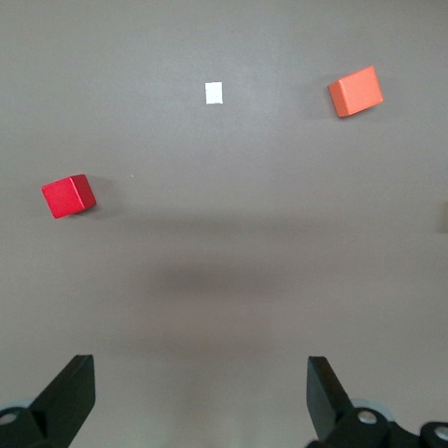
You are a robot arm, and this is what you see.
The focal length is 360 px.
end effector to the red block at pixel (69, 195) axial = 35.2 centimetres
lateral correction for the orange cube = right
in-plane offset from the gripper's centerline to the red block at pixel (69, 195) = left 21.0 centimetres, up 7.8 centimetres
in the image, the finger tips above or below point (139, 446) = above
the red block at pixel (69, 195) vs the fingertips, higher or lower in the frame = higher
